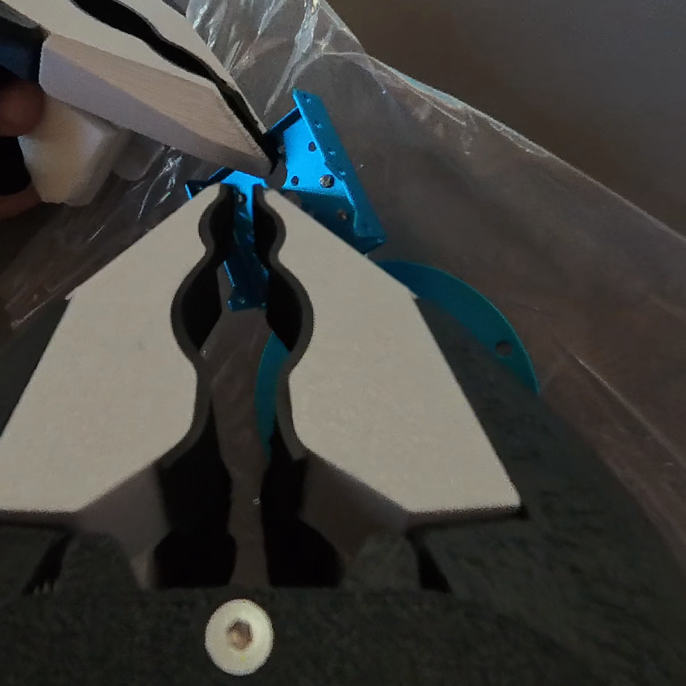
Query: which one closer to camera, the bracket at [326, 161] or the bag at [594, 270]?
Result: The bracket
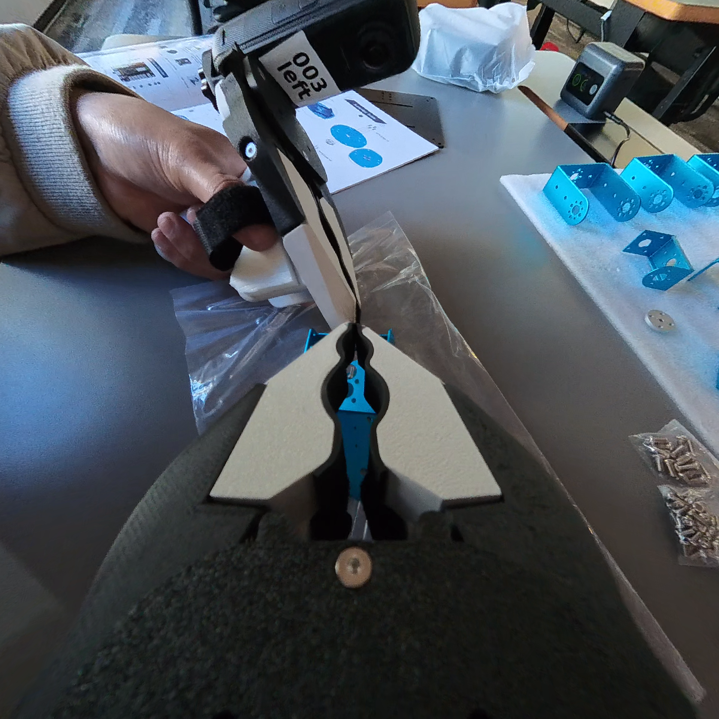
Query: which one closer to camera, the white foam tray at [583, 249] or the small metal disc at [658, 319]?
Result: The small metal disc
